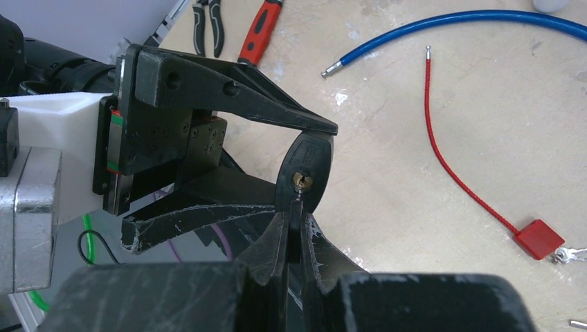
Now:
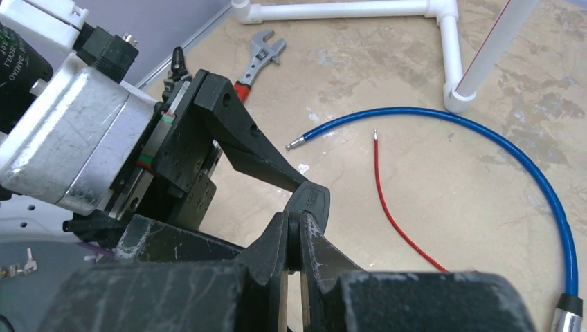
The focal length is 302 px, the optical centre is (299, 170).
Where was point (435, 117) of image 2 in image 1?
[517, 21]
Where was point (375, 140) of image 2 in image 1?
[428, 60]
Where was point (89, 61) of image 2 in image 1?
moved
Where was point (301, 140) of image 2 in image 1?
[338, 65]
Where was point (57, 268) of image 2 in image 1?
hidden
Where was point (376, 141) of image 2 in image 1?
[428, 61]
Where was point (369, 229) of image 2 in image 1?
[413, 167]
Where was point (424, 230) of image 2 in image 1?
[480, 170]
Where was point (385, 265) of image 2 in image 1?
[427, 206]
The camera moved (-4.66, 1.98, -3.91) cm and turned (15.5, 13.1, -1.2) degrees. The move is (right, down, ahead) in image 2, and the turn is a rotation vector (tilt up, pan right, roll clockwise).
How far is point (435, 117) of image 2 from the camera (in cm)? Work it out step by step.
Match in image 1: (517, 21)
Lens distortion: small
With the camera's turn undone = (517, 21) rotated by (-15.5, -13.1, 1.2) degrees = (415, 127)
Shift in x = 415 - 435 = -20 px
Pixels from centre = 415 - 299 = 116 px
Depth = (focal length * move right - pixels from centre * move ahead) / shift = (302 * (-4.66) - 116 * (-3.91)) / (-20) = (-1407.32 - (-453.56)) / (-20) = -953.76 / (-20) = 47.7 cm
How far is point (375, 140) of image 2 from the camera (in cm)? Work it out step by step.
Match in image 1: (428, 60)
Lens distortion: small
With the camera's turn undone = (428, 60) rotated by (-15.5, -13.1, 1.2) degrees = (349, 152)
Shift in x = 349 - 375 = -26 px
Pixels from centre = 349 - 299 = 50 px
Depth = (focal length * move right - pixels from centre * move ahead) / shift = (302 * (-4.66) - 50 * (-3.91)) / (-26) = (-1407.32 - (-195.5)) / (-26) = -1211.82 / (-26) = 46.6 cm
